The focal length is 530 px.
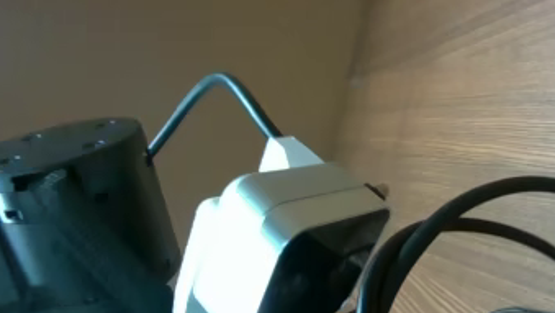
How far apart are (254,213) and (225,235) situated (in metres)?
0.013

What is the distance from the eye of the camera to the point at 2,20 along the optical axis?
31.12 inches

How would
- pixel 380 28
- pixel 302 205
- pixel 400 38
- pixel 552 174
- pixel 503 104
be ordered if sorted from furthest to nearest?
pixel 380 28, pixel 400 38, pixel 503 104, pixel 552 174, pixel 302 205

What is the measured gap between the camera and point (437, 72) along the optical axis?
0.568 m

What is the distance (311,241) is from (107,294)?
95 millimetres

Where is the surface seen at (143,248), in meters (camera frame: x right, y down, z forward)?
(-0.046, 0.032, 0.193)

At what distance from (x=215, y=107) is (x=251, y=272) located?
73.1cm

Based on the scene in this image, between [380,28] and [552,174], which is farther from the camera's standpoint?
[380,28]

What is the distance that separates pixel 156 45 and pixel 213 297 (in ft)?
2.389

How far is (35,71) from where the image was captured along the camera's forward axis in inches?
31.60

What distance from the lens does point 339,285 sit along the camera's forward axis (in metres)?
0.149

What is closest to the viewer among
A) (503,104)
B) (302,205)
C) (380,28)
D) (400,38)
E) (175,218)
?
(302,205)

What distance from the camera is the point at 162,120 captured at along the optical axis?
83.9 cm

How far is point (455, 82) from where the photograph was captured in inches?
20.66

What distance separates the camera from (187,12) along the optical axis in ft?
2.718

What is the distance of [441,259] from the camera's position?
1.555 feet

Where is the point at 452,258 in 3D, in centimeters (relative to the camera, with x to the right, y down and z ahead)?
(15.7, 9.1, 45.6)

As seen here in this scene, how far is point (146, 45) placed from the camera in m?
0.824

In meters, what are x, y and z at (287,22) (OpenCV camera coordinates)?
(0.019, -0.208, 0.856)

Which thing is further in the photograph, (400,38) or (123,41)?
(123,41)

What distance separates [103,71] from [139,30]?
7.8cm

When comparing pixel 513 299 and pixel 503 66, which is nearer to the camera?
pixel 513 299

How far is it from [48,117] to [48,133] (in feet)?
2.131
